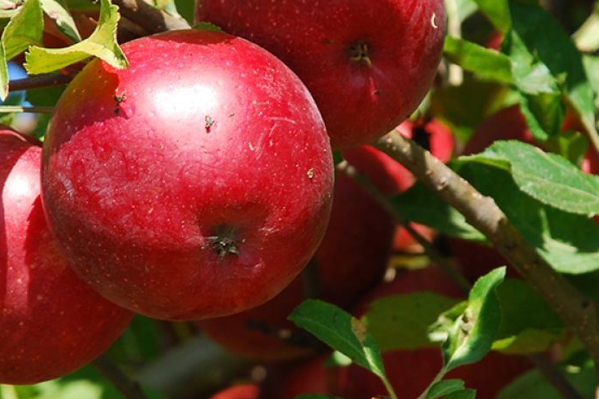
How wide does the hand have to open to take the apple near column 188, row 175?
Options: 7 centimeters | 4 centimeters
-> 7 centimeters
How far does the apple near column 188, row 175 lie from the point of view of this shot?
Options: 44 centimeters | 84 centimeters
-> 44 centimeters
